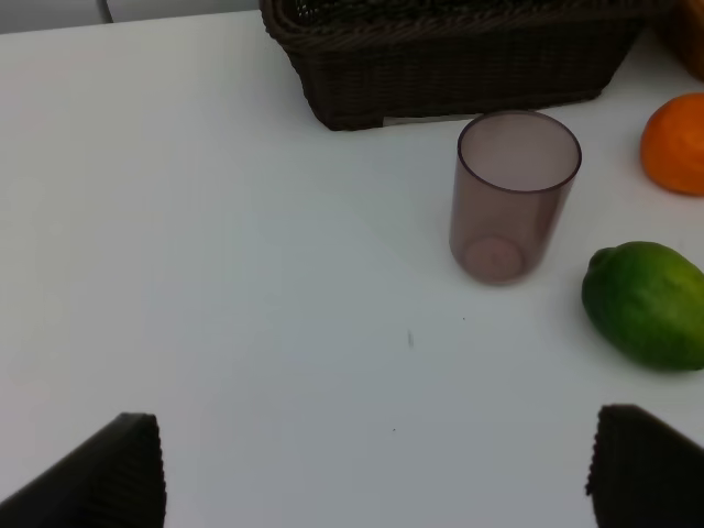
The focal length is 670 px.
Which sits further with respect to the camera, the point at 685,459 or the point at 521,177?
the point at 521,177

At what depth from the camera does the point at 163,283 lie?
1.428 ft

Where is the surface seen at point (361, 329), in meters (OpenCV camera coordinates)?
(0.002, 0.038, 0.414)

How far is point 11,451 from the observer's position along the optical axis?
37.3cm

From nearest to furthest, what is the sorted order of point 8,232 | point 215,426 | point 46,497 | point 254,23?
point 46,497 < point 215,426 < point 8,232 < point 254,23

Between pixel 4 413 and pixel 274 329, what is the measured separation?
0.523ft

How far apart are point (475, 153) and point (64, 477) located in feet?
1.07

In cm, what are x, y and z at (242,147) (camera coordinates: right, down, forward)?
(-8.7, -9.1, 50.3)

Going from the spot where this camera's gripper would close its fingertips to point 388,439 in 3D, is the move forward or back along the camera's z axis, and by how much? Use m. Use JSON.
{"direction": "forward", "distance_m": 0.249}

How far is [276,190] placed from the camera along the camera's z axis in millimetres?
480

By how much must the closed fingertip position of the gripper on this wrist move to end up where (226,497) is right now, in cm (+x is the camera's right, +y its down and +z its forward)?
(-7.3, 9.2, 23.3)

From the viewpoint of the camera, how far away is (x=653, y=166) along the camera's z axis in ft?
1.53

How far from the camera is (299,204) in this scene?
0.47m

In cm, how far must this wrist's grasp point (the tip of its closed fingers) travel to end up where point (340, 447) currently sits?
25.7

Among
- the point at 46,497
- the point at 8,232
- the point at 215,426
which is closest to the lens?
the point at 46,497

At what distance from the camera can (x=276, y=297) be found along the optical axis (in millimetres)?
428

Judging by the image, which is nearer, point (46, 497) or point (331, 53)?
point (46, 497)

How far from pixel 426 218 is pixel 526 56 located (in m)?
0.13

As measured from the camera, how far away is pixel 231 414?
383 millimetres

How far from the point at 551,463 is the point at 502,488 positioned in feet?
0.10

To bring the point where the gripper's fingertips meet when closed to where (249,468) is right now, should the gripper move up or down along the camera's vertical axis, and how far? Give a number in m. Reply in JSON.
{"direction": "down", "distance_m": 0.079}

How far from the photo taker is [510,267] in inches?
15.96

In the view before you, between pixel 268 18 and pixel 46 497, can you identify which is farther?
pixel 268 18

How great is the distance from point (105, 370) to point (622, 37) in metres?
0.40

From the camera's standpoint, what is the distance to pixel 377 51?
446mm

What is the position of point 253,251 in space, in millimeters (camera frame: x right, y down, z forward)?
(-71, -11, 449)

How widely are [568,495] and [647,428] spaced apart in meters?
0.27
